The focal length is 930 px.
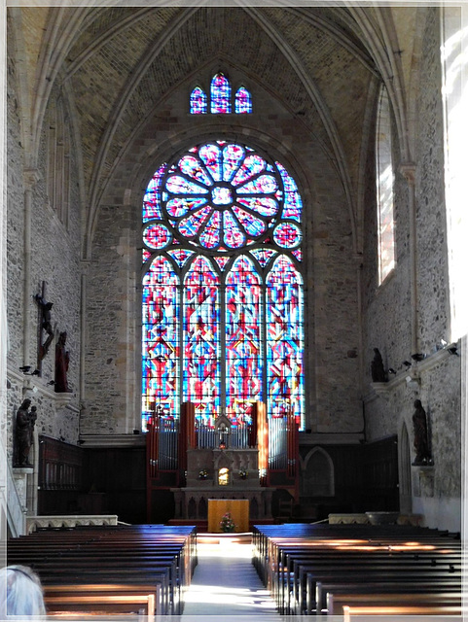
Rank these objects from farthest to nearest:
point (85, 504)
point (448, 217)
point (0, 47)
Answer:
1. point (85, 504)
2. point (448, 217)
3. point (0, 47)

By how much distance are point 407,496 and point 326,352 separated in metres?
7.16

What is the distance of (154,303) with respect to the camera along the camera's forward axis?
27.8m

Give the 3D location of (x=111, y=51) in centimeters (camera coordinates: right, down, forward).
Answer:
(-334, -710, 2539)

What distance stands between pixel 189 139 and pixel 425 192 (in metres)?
11.3

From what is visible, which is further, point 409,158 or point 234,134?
point 234,134

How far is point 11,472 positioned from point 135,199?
12146 millimetres

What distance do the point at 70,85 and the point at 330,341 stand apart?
10272 mm

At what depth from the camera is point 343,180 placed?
27469 mm

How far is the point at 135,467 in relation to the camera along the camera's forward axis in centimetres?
2627

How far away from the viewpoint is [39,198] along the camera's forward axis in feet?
70.0

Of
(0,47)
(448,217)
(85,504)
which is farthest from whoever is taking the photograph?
(85,504)

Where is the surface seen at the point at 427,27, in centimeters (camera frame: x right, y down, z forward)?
(392, -574, 1884)

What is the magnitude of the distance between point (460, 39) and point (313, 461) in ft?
45.4

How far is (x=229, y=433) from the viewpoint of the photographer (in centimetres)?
2544

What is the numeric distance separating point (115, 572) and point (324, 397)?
61.5 ft

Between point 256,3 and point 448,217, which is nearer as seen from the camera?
point 448,217

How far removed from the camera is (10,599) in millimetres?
4277

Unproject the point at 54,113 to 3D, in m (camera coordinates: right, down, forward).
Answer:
(-4.63, -5.10, 23.95)

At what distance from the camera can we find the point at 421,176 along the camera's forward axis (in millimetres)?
19438

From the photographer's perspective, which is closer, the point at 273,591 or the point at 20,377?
the point at 273,591

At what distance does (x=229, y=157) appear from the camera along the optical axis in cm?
2886

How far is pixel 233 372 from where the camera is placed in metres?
27.4
